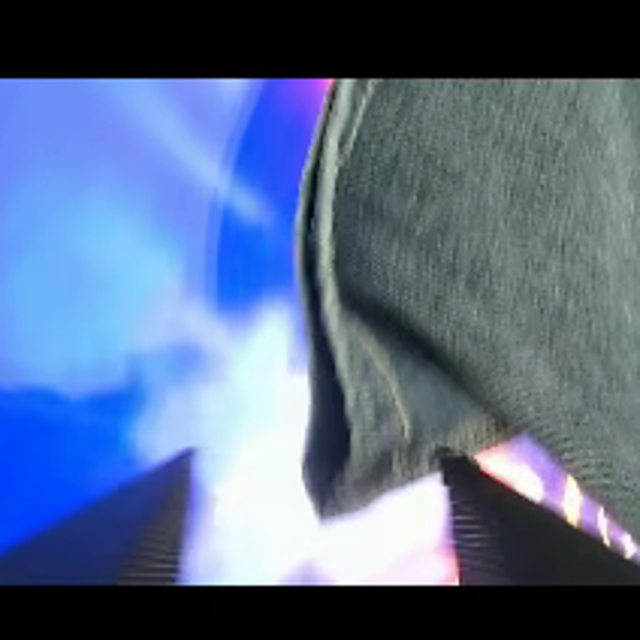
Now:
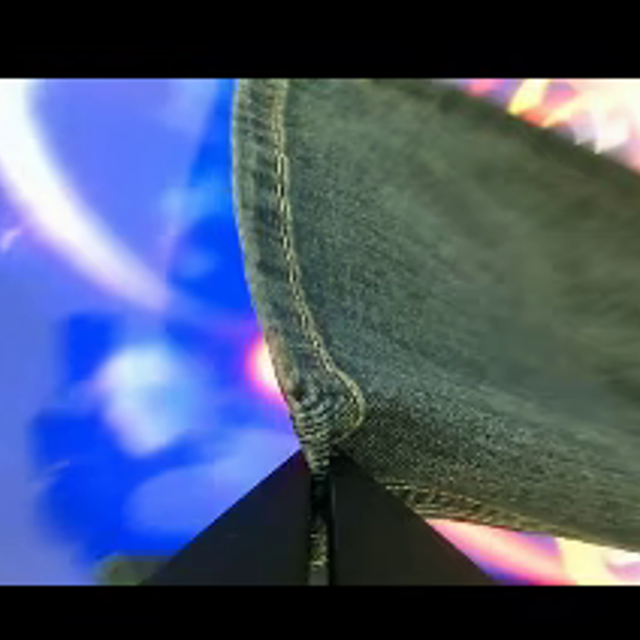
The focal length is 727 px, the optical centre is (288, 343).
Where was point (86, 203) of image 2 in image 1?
out of view
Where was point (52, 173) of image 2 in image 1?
out of view
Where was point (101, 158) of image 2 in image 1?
out of view
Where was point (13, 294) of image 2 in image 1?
out of view
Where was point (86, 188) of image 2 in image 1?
out of view
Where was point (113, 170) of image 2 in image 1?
out of view
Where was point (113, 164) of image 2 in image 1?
out of view
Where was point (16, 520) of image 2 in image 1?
out of view
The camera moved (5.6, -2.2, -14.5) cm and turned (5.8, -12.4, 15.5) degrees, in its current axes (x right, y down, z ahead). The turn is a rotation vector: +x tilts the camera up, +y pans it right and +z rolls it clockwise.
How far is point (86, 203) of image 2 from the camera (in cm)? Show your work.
In image 1: out of view, so can't triangulate
Estimated depth ≈ 30.2 cm
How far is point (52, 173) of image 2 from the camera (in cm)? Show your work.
In image 1: out of view, so can't triangulate
Estimated depth ≈ 29.9 cm
